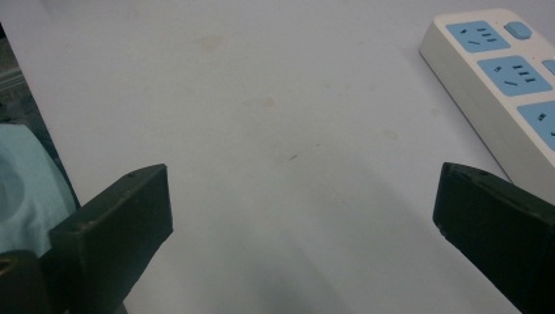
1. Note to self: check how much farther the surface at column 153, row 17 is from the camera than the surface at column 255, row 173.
9.1 cm
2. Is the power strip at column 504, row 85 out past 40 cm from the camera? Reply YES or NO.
NO
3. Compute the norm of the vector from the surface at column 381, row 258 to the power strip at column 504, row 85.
13.7 cm
